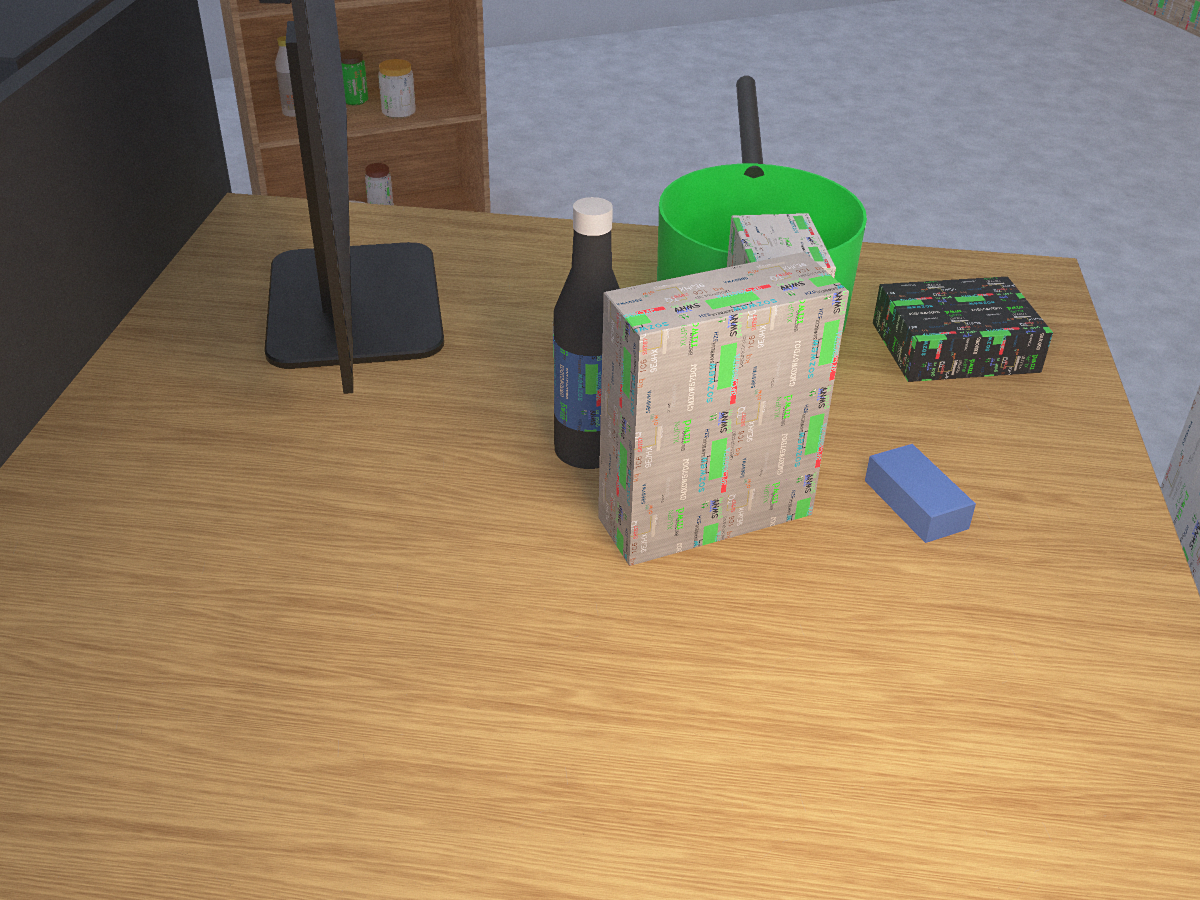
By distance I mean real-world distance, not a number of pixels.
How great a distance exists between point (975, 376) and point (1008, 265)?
23.7 centimetres

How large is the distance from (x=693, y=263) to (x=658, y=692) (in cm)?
45.2

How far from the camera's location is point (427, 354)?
1.174m

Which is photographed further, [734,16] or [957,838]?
[734,16]

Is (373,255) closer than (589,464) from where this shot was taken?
No

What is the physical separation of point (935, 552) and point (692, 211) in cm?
47.5

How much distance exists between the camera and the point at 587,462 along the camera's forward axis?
3.427 ft

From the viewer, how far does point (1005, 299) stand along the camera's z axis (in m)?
1.194

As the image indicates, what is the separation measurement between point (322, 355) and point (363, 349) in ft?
0.127

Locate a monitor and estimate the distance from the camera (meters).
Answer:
(378, 270), 1.288 meters

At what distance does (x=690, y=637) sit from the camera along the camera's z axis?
896mm

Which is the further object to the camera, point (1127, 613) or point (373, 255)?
point (373, 255)

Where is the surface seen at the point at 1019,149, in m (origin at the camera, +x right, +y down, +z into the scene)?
(1.191, -0.853, 3.492)

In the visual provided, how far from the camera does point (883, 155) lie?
3.442m

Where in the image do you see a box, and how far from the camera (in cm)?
[715, 402], 88.8 cm

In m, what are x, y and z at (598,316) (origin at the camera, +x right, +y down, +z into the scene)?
(-0.001, -0.104, 0.961)

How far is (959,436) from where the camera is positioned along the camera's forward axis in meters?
1.096

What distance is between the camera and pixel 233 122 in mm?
3534

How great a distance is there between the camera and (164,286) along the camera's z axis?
1.274 metres
